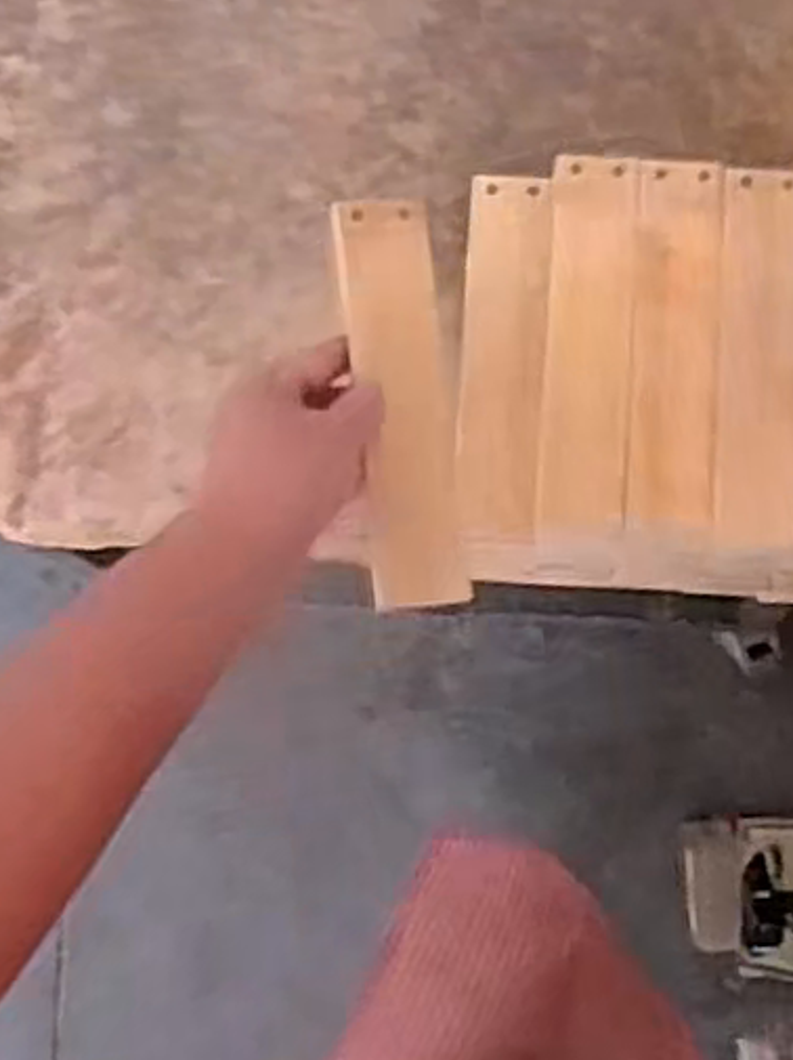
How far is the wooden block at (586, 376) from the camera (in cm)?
66.2
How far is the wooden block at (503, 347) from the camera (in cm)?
69.4
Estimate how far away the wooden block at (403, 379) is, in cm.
61.1
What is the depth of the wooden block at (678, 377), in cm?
66.2
